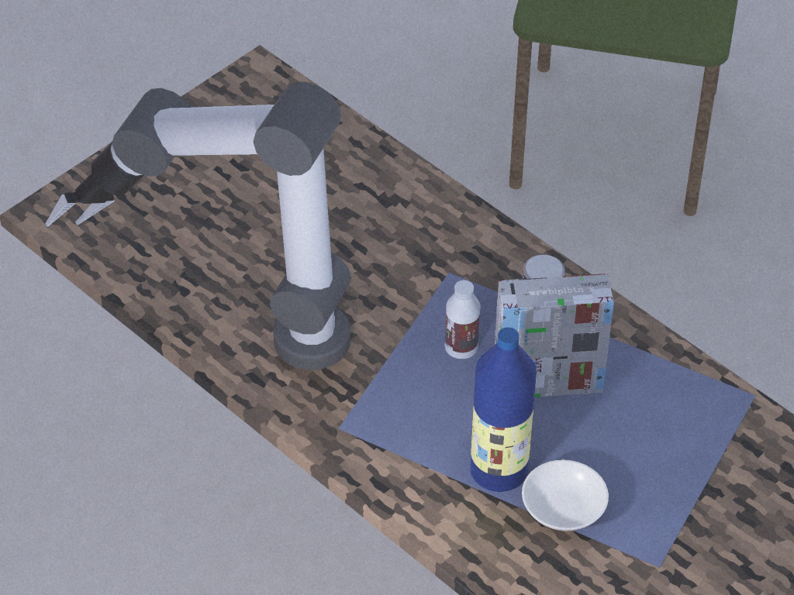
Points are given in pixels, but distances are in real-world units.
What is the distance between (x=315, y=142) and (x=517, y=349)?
0.410 metres

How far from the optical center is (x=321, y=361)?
3559 millimetres

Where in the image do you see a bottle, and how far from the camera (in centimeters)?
(462, 321), 352.6 centimeters

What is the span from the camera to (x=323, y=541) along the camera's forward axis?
430.0 centimetres

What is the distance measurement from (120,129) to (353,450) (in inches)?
23.70

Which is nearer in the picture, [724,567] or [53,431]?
[724,567]

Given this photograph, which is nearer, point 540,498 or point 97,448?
point 540,498

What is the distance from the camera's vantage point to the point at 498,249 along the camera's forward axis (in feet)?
12.312

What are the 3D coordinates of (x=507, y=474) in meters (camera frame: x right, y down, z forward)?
(0.165, 0.264, 3.389)

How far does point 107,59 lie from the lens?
5186mm

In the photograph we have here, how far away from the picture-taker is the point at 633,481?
3.435 meters

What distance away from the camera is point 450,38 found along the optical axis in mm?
5243

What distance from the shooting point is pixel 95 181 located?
354.8 cm

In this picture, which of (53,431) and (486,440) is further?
(53,431)

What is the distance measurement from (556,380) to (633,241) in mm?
1356

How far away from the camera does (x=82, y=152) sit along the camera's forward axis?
4.986 m

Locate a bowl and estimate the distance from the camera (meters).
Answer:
(564, 495), 3.412 meters

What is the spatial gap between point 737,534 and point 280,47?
7.229 ft

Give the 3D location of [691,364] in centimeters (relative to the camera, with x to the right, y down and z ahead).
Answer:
(46.5, 10.6, 359.1)
